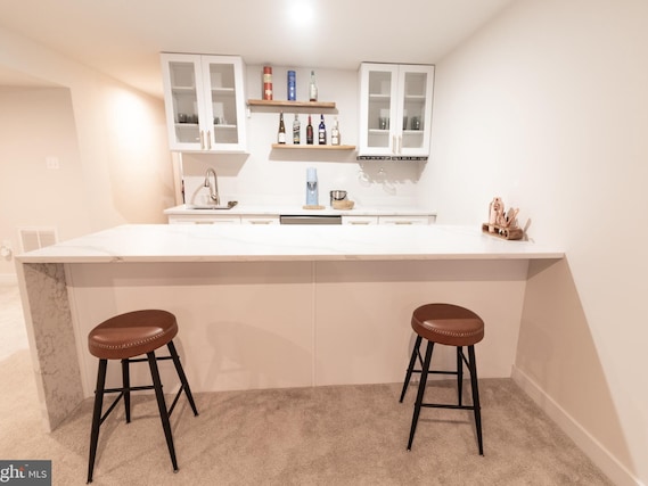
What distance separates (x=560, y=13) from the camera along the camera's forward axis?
1.66 metres

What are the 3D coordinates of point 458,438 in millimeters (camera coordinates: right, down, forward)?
(647, 939, 1609)

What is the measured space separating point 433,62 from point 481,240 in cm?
226

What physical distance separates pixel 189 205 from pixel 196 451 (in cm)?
273

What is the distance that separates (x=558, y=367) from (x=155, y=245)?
82.6 inches

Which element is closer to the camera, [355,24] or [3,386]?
[3,386]

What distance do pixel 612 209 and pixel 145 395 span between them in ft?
8.05

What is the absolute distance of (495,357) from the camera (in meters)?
2.05

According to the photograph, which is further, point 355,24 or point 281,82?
point 281,82

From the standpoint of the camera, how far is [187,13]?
7.81 ft

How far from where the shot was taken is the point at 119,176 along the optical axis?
413 cm

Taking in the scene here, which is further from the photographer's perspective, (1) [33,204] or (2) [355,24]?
(1) [33,204]

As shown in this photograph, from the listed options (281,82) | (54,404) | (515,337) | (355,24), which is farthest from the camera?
(281,82)

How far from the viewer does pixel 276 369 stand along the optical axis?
6.44 ft

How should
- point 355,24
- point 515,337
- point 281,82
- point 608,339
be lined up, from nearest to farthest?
point 608,339, point 515,337, point 355,24, point 281,82

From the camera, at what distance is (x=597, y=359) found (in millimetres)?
1448

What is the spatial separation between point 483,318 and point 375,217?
1.71 meters

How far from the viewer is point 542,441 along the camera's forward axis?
5.20 feet

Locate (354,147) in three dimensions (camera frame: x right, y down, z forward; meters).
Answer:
(0.34, -1.02, 3.62)

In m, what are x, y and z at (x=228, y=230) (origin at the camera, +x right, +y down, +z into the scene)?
(-0.57, -0.07, 2.06)

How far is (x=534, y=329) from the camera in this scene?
1874 mm

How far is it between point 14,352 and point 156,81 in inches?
127

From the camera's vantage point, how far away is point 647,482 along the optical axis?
1.24 m
